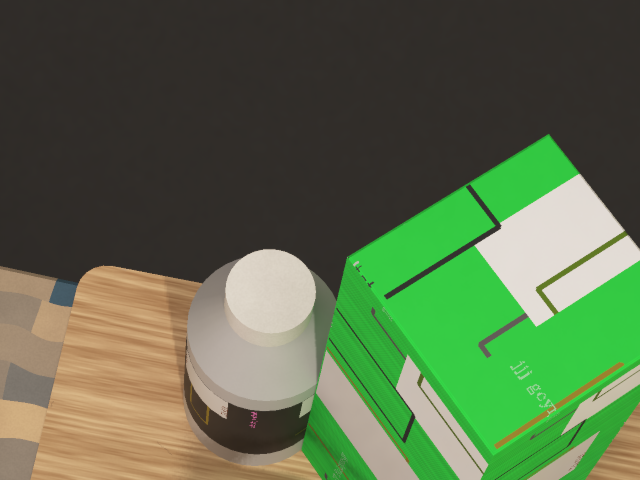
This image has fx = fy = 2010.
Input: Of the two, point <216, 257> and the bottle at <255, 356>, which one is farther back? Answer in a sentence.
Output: Point <216, 257> is the farther one.
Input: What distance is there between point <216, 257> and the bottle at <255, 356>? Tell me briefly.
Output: Just about 83.9 centimeters.
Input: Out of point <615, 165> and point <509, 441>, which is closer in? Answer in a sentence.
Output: Point <509, 441> is closer.
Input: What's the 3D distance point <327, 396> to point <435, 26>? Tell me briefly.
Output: ~95.1 centimeters
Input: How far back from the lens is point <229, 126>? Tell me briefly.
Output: Close to 155.9 centimeters.
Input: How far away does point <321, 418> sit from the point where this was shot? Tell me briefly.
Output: About 71.0 centimeters.
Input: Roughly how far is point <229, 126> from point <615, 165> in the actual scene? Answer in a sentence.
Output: They're about 30.2 centimeters apart.
